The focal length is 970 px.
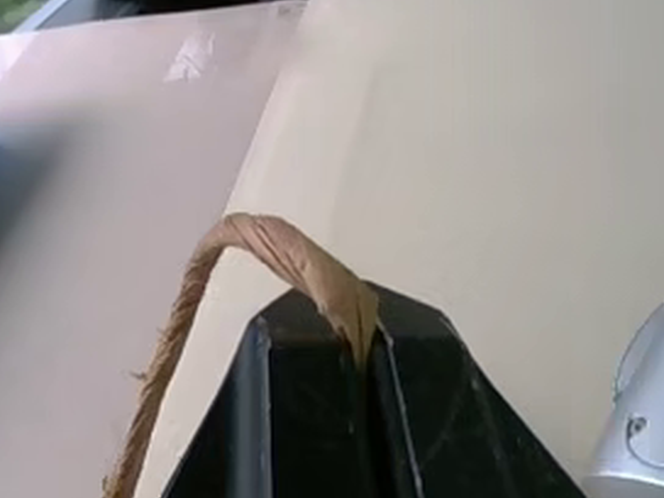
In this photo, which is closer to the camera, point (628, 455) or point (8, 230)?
point (628, 455)

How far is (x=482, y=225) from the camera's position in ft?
1.450

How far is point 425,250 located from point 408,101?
0.482 feet

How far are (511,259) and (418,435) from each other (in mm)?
356

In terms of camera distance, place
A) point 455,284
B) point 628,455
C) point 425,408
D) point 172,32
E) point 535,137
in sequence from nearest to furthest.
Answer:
point 425,408 < point 628,455 < point 455,284 < point 535,137 < point 172,32

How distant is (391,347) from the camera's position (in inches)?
3.03

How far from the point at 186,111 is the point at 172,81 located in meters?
0.049

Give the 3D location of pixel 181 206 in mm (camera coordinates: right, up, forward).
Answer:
(-79, 22, 502)

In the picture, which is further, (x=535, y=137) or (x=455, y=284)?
(x=535, y=137)

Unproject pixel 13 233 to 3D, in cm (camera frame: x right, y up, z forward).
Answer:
(-17.2, 0.8, 51.1)

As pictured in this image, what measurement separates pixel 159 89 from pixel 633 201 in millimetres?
324

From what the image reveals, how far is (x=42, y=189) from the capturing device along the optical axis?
0.546 metres

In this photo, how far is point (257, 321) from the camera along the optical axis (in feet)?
0.267

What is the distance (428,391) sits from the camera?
0.072 meters

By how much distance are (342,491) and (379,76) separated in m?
0.536

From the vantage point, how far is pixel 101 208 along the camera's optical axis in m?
0.517

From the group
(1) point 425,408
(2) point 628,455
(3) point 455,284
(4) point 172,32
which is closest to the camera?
(1) point 425,408

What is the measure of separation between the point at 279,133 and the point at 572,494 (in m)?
0.491

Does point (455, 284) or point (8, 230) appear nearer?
point (455, 284)

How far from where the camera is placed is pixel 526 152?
48.6 cm

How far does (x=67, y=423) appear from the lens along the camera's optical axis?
385 millimetres

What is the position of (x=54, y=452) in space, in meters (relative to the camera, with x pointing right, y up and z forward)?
(-0.110, -0.081, 0.373)

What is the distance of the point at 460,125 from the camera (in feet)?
1.704
